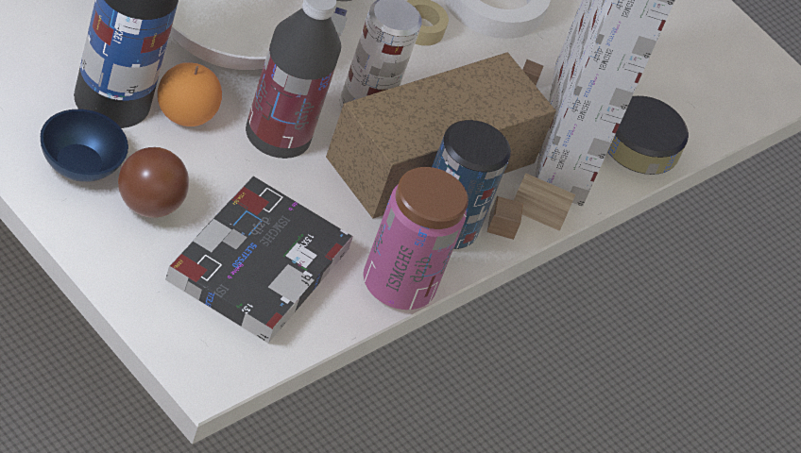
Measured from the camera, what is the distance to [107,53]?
2.568 meters

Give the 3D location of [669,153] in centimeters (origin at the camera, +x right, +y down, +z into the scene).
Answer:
(27.3, -7.4, 275.9)

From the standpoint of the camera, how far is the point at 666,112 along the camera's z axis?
9.169ft

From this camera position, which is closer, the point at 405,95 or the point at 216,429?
the point at 216,429

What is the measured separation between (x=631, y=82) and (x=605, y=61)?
3.4 cm

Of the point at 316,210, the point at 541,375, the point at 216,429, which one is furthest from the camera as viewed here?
the point at 541,375

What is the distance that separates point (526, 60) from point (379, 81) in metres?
0.209

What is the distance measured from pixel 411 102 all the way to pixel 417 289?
20.6cm

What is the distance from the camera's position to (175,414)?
244.9cm

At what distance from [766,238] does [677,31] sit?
0.957m

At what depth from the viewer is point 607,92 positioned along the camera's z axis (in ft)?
8.560

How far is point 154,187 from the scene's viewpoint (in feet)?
8.287

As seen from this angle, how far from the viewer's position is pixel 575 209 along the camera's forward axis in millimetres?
2720

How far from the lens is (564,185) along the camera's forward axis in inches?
106.58

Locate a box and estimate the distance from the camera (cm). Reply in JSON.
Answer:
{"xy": [259, 259], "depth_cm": 254.4}

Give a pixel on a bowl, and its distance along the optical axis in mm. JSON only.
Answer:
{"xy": [83, 144], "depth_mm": 2608}

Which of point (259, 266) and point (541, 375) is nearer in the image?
point (259, 266)

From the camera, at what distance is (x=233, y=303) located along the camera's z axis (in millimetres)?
2500

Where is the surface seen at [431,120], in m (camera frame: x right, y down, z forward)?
(0.030, -0.103, 2.639)
